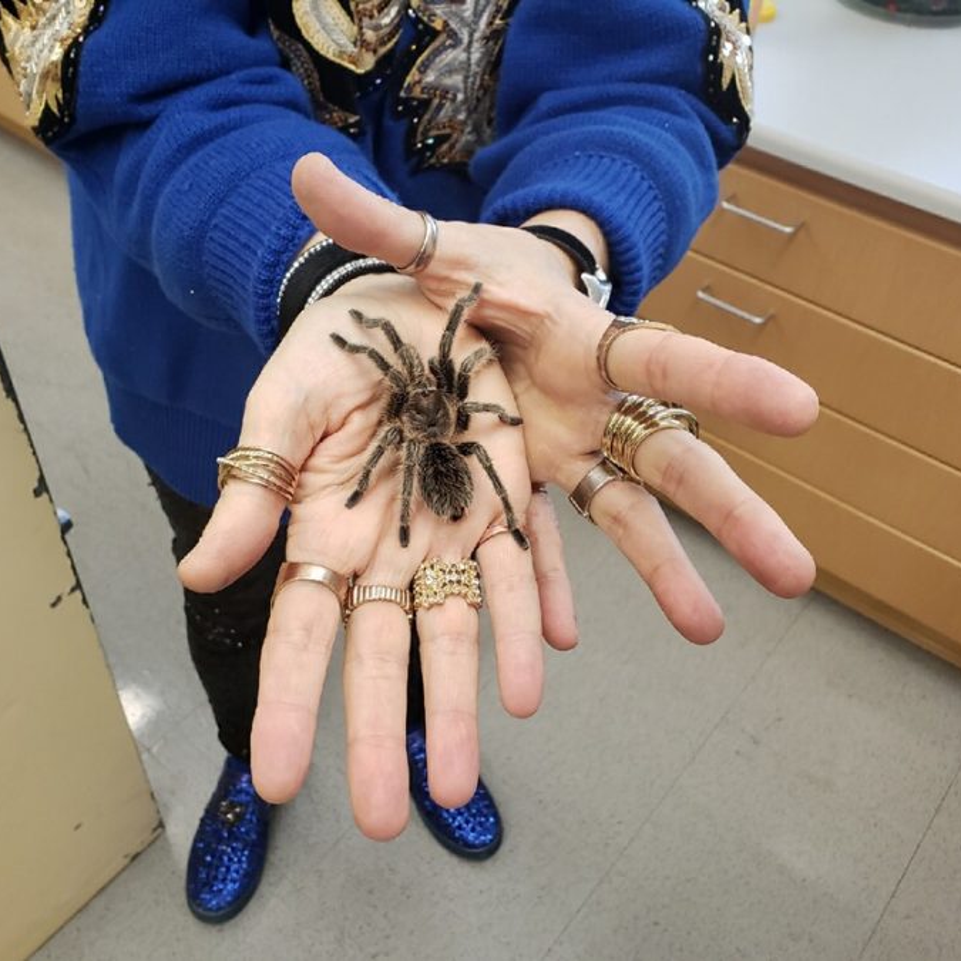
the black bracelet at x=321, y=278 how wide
1.5 centimeters
